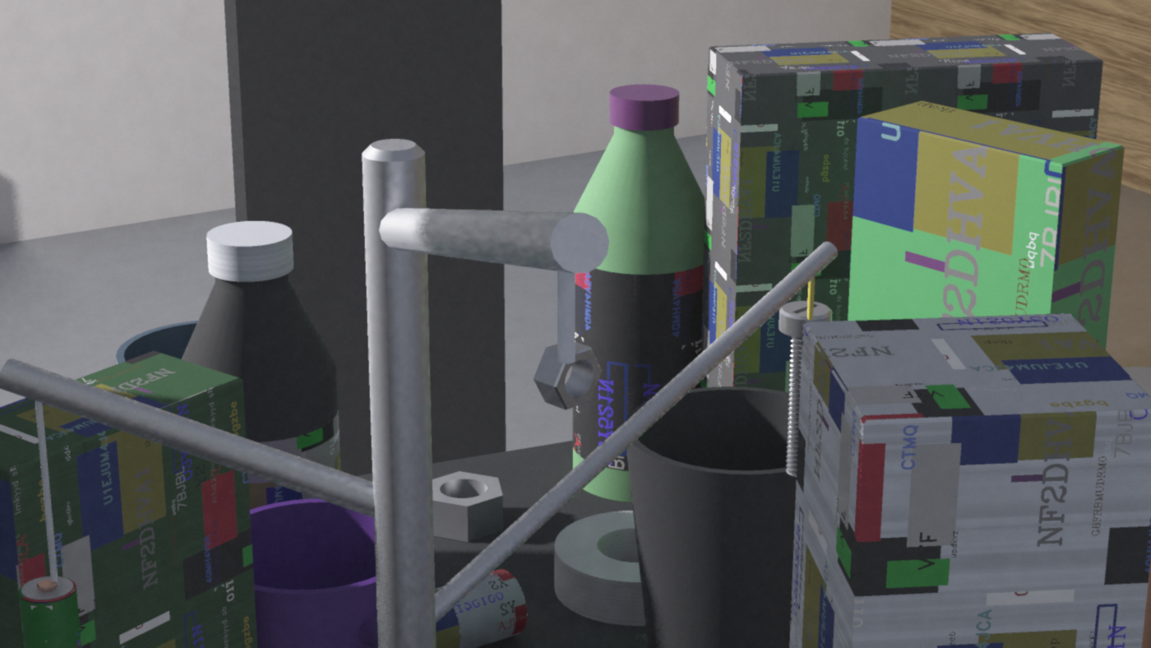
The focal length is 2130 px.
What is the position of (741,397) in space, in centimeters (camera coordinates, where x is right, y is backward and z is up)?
(6.1, -78.1, -2.7)

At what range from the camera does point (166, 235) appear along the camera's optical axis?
4022 mm

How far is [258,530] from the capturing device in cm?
73.0

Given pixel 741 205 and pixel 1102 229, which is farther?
pixel 741 205

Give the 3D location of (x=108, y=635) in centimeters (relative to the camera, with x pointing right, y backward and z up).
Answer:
(-13.5, -61.6, -9.0)

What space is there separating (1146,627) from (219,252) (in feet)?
1.11

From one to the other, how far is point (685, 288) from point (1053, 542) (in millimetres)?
428

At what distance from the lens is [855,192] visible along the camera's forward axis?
2.661 ft

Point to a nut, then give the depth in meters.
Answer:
[577,381], 0.353 meters

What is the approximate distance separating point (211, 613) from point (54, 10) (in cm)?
341.6

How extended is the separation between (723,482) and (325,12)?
58.84 inches

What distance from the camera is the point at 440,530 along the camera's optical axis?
91.0 centimetres

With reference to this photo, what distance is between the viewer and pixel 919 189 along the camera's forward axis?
78.8 cm

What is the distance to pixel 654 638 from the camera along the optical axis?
759 mm

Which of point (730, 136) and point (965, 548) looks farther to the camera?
point (730, 136)

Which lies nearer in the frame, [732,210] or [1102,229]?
[1102,229]

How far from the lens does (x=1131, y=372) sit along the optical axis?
733 mm

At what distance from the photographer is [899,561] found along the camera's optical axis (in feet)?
1.63
